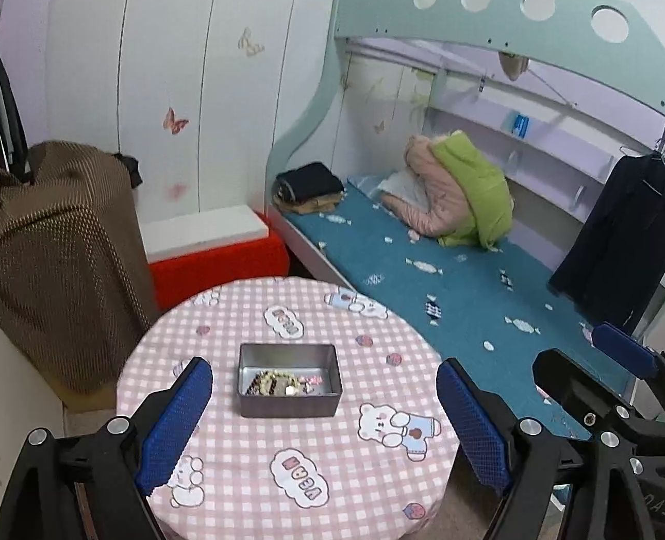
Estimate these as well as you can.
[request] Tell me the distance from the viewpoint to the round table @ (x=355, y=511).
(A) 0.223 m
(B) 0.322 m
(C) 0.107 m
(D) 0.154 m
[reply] B
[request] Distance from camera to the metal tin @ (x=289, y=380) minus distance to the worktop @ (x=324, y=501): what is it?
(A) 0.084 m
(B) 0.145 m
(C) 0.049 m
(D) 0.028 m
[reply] B
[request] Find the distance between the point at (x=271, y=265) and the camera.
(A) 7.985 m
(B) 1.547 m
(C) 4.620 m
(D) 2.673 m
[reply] B
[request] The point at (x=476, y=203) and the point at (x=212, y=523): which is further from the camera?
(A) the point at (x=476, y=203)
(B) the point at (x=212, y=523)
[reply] A
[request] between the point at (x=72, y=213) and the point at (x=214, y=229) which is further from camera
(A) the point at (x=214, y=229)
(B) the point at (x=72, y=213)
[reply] A
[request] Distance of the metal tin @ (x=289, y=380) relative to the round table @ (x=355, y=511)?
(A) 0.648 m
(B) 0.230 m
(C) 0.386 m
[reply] B
